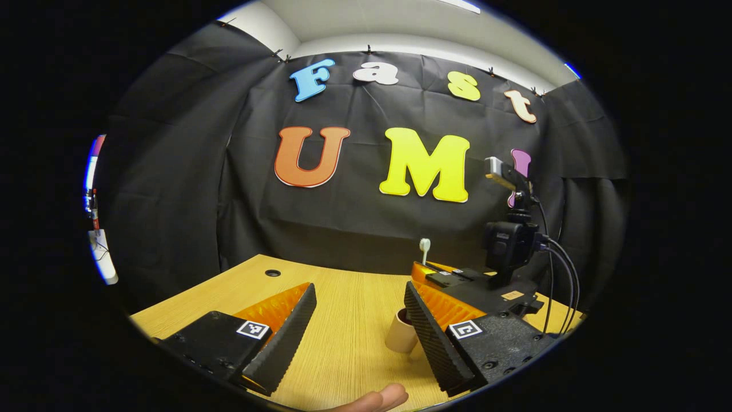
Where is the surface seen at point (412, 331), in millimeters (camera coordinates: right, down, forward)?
(77, 216, 221)

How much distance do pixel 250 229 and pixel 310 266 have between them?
29.2cm

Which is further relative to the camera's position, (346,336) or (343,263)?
(343,263)

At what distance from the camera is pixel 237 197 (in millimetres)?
607

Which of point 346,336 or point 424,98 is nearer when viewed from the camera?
point 346,336

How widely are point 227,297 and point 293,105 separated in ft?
2.81

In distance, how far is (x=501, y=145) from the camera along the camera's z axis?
60.4 cm

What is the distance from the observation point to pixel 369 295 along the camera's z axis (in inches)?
18.10

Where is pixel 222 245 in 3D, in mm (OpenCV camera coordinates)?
(-594, 169, 585)

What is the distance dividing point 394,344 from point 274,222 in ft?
1.93

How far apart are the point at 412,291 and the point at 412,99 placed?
2.722ft

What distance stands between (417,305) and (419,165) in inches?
24.04

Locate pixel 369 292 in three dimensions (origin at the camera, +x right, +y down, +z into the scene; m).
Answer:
(0.016, 0.269, 0.482)

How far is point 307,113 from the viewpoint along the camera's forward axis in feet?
2.18

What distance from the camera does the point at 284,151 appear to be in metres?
0.64

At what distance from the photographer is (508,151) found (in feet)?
1.96

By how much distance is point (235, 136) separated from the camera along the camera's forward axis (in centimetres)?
58.4

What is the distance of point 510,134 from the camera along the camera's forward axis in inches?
23.55

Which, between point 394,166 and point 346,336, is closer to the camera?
point 346,336

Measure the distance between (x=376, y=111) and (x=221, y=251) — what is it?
36.87 inches

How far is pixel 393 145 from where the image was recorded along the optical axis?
2.108 feet
